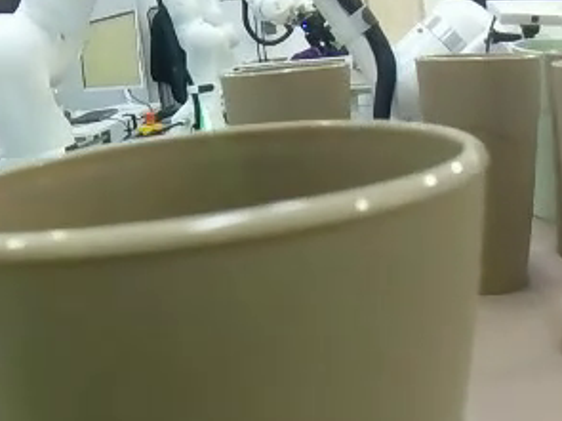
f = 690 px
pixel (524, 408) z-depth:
0.31m
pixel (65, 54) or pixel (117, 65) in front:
Pixel (65, 54)
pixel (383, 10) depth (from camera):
2.25m
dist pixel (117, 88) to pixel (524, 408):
3.27m
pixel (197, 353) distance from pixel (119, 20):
3.42m
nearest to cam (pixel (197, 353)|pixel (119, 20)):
Pixel (197, 353)
